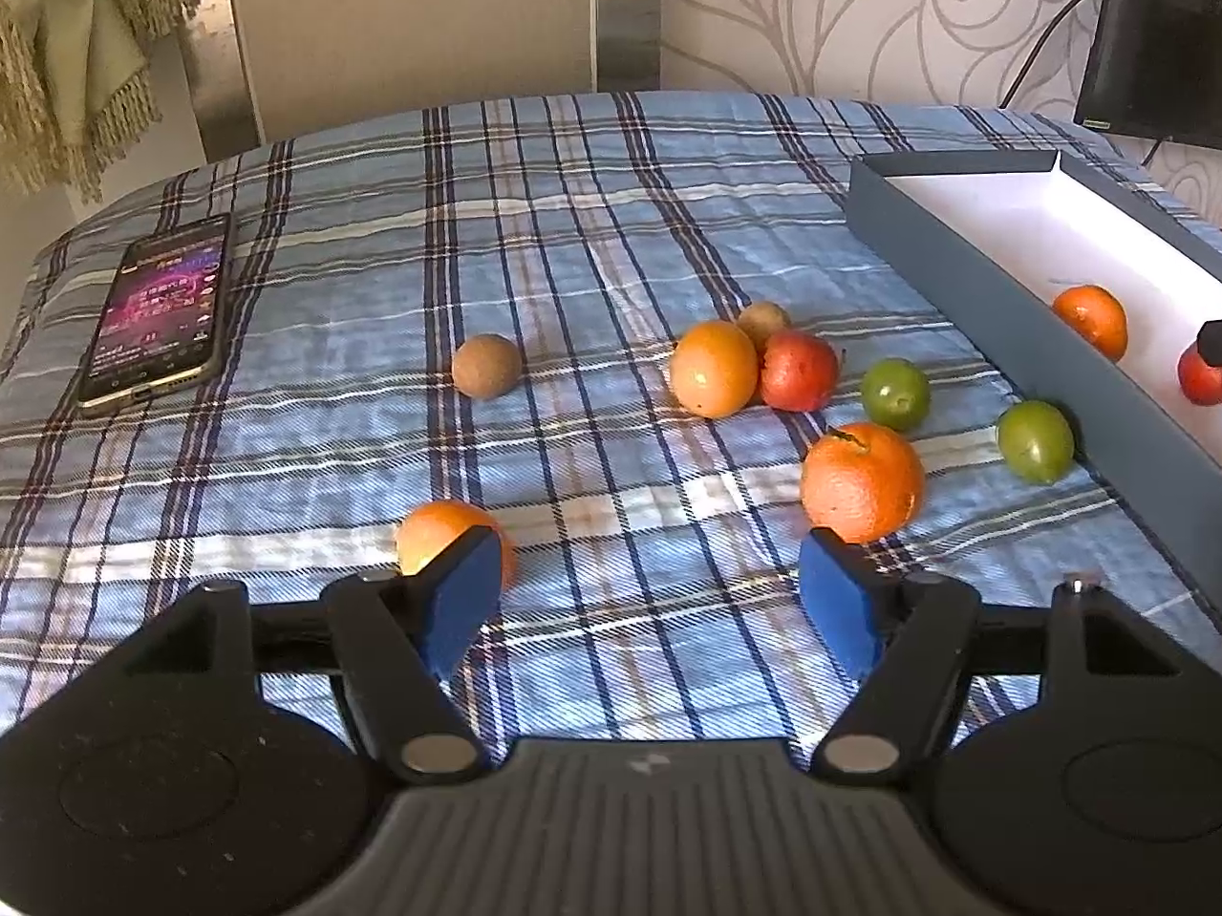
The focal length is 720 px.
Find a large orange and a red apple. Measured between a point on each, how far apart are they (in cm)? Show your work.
Large orange: pixel (863, 481), depth ≈ 20.5 cm
Red apple: pixel (797, 372), depth ≈ 24.9 cm
Gap across the image ≈ 3.5 cm
Depth gap = 24.9 - 20.5 = 4.4 cm
Total distance = √(gap across the image² + depth gap²) = √(3.5² + 4.4²) = 5.6 cm
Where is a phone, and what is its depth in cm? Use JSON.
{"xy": [161, 309], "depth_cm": 29.9}
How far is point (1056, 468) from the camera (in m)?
0.23
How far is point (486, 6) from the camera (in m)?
0.49
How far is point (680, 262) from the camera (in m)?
0.34
